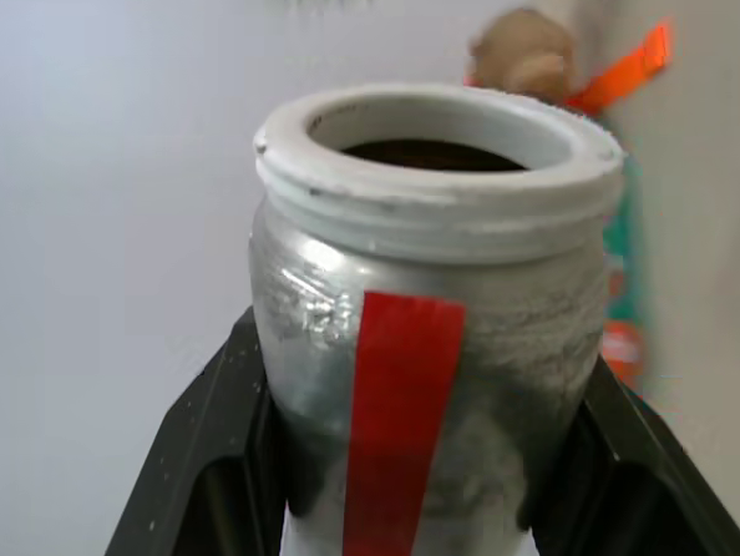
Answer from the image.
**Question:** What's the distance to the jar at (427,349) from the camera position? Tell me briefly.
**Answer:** Close to 5 cm.

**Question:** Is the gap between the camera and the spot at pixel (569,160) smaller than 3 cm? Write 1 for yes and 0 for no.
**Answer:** 0

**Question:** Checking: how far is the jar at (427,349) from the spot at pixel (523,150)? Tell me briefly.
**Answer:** About 3 cm, straight-line.

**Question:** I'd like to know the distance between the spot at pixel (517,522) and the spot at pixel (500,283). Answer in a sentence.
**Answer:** They're about 4 cm apart.

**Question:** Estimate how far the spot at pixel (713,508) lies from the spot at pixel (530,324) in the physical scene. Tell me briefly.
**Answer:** Around 3 cm, point to point.

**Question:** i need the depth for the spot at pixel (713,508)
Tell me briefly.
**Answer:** 6 cm from the camera.

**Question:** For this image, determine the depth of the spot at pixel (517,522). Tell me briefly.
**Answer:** 7 cm from the camera.

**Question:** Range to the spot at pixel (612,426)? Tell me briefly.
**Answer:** 6 cm or so.

